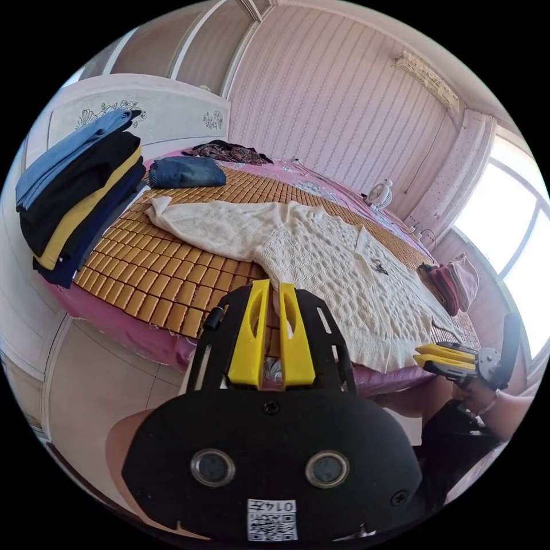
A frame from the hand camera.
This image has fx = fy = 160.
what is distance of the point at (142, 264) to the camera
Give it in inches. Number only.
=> 10.1
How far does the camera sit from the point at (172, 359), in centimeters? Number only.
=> 23.6
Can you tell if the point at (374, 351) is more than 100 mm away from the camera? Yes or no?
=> Yes
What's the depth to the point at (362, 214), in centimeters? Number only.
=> 103.5
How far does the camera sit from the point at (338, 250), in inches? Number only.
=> 19.2
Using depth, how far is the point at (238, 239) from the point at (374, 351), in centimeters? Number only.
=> 39.6
